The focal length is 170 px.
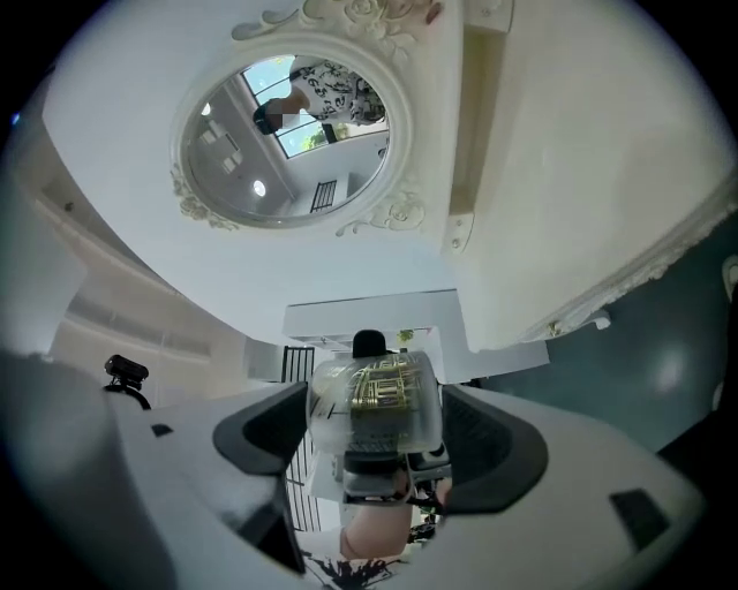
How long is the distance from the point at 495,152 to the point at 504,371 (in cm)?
118.4

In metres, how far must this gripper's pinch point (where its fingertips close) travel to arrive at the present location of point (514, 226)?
0.364

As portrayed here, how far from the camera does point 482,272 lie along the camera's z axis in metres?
0.427

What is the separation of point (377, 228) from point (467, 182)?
32.3 centimetres

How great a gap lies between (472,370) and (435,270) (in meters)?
0.671

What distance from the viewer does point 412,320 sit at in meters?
1.139

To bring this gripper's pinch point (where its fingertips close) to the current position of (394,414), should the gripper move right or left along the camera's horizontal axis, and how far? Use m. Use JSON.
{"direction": "right", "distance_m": 0.021}

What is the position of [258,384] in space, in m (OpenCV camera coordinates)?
(-2.968, 2.371, 3.901)

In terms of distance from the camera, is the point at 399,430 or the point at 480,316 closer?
the point at 399,430

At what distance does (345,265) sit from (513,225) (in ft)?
2.272

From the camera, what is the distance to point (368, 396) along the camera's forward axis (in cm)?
9.1

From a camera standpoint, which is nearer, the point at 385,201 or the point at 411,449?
the point at 411,449

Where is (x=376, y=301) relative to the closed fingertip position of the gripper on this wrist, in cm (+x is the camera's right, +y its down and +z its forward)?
(5.3, -1.3, 111.5)

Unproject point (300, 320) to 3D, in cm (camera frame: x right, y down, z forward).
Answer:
(-53.8, 19.5, 128.6)

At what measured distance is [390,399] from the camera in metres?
0.089

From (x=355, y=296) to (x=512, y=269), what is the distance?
97.9cm

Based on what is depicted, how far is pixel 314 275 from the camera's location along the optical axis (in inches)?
35.86

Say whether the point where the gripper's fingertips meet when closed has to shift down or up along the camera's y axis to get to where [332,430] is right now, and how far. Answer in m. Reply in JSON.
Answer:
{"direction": "down", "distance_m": 0.029}

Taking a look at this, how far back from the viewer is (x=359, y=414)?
0.088 meters

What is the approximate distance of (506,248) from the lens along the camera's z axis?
0.979 ft

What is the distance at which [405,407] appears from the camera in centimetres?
8.6

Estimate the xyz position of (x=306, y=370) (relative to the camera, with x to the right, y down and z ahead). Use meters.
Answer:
(-1.464, 1.718, 3.688)

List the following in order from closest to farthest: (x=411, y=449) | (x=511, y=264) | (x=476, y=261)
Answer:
(x=411, y=449)
(x=511, y=264)
(x=476, y=261)

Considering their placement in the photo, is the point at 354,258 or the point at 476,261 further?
the point at 354,258

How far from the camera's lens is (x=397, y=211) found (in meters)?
0.514

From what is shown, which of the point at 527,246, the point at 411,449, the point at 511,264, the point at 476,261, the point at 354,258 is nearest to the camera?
the point at 411,449

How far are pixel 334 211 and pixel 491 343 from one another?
0.607 m
